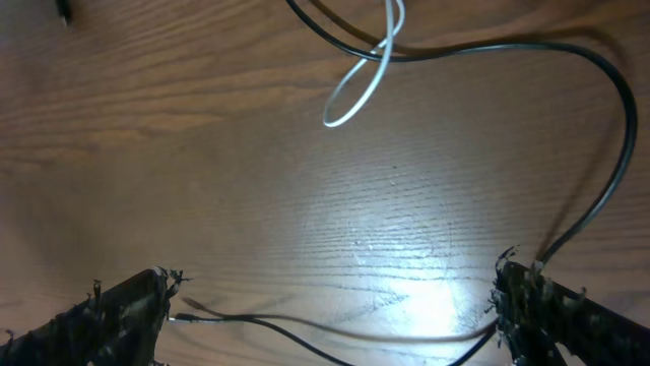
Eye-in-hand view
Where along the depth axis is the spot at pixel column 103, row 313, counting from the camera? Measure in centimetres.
~7.0cm
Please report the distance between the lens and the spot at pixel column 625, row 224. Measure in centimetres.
~21.7cm
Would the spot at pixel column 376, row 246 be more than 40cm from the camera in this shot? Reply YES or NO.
NO
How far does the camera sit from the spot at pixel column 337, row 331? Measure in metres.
~0.315m
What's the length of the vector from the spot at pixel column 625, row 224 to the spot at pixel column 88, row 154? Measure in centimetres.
~48.4cm
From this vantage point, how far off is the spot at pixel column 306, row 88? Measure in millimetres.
~263mm
